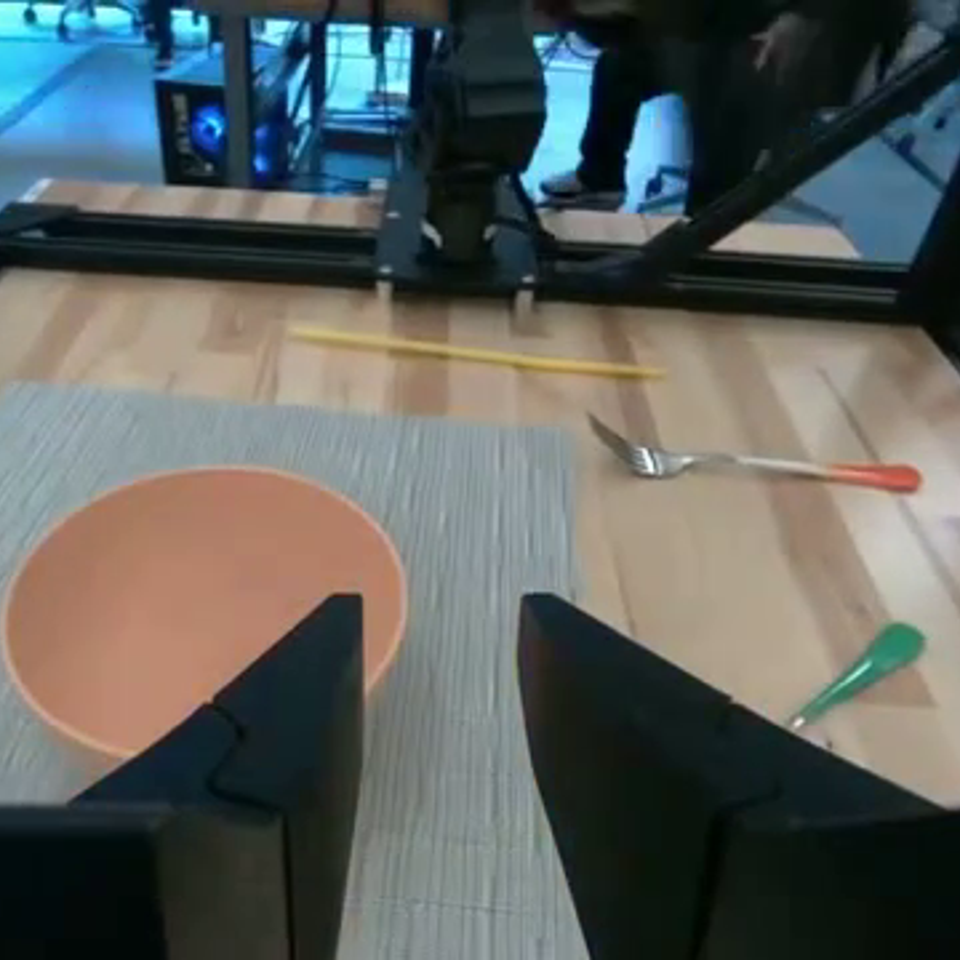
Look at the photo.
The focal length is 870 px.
Suppose the green handle at x=892, y=652 and the fork at x=649, y=462 trade spots. Would the green handle at x=892, y=652 then be the one farther left in the image?
Answer:
yes
If the two objects switched spots, which would shift left in the camera's view, the green handle at x=892, y=652 or the fork at x=649, y=462?
Answer:
the green handle
